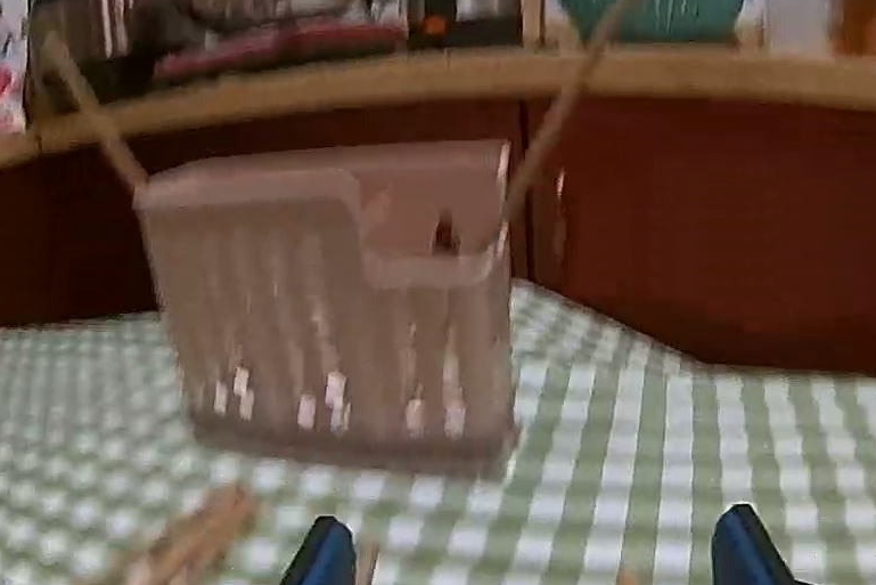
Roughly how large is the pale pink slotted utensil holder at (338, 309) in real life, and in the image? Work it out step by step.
Real span ≈ 15.7 cm
Edges: (321, 150), (326, 460)
Span in the image = √((326 - 321)² + (460 - 150)²) = 310 px
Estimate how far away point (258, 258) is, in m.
0.293
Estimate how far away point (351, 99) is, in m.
0.645
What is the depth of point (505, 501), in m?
0.313
